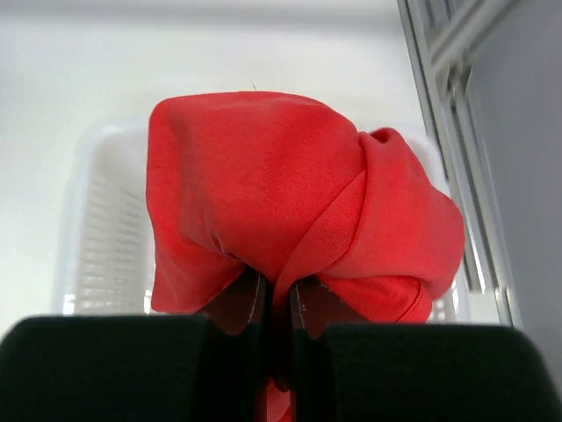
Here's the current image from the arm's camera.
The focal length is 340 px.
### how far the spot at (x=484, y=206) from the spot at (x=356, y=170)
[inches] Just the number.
15.0

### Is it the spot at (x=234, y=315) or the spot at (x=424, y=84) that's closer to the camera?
spot at (x=234, y=315)

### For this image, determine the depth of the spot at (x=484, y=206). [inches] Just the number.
16.5

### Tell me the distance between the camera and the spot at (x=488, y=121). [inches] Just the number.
18.7

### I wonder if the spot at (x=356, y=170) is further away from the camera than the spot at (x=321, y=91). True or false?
false

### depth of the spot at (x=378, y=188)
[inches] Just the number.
4.2

